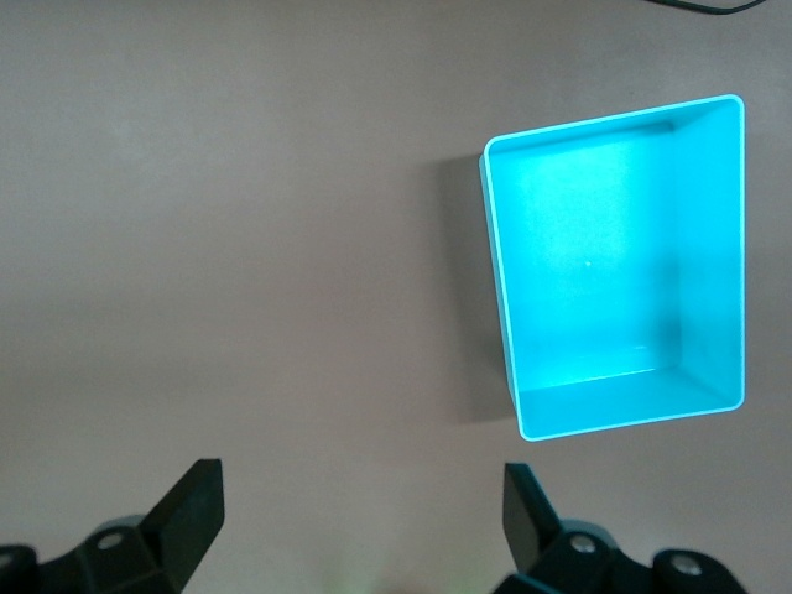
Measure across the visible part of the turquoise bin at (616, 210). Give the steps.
Real size ≈ 23.5 cm
Edges: (496, 285), (744, 253)
Size in the image = √((744 - 496)² + (285 - 253)²) = 250 px
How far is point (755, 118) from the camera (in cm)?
52.9
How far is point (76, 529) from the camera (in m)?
0.654
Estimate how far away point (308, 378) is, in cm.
60.2
